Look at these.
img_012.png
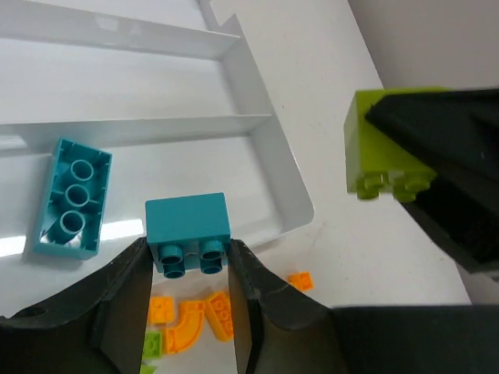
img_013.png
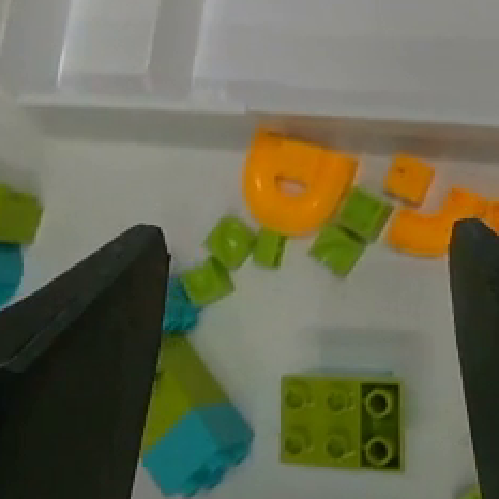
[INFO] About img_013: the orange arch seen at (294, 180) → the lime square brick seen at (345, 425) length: 10.8 centimeters
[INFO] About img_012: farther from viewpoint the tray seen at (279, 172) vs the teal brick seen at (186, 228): the tray
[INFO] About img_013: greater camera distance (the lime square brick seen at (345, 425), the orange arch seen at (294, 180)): the orange arch
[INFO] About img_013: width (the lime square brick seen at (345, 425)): 3.1 centimeters
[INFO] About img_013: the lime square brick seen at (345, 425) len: 4.5 centimeters
